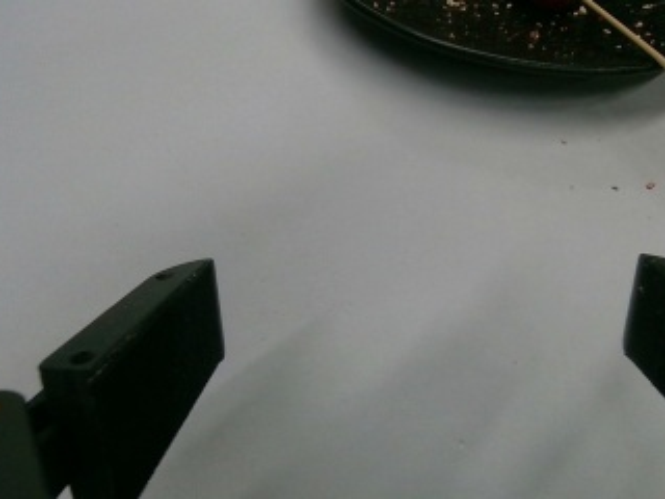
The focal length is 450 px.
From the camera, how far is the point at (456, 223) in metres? 0.151 meters
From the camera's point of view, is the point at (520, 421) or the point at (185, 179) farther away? The point at (185, 179)
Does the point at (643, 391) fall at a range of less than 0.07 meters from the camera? No
